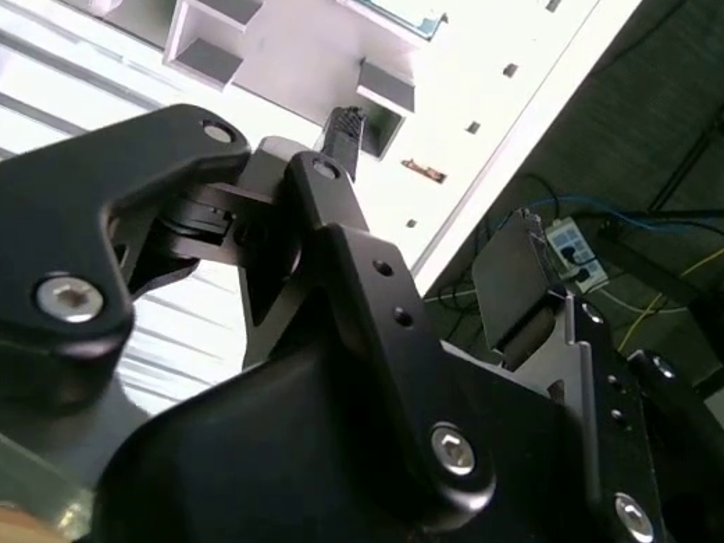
Query: i need the depth for the point at <243, 67>
Give it in centimeters.
Result: Estimated at 32.3 cm.
Query: I'm trying to tell which is farther from the camera, the point at <606, 377> or the point at <556, 153>.
Result: That's the point at <556, 153>.
Query: Distance between the point at <124, 174> and the point at <606, 377> please
Give it in centimeters.
Result: Around 9.0 cm, point to point.
Query: What distance is the point at <124, 174> from the camera at? Give it in centimeters.
Result: Approximately 8.6 cm.
Query: Compute the depth of the point at <154, 203> in camera coordinates. Give it in centimeters.
Result: I'd estimate 9.0 cm.
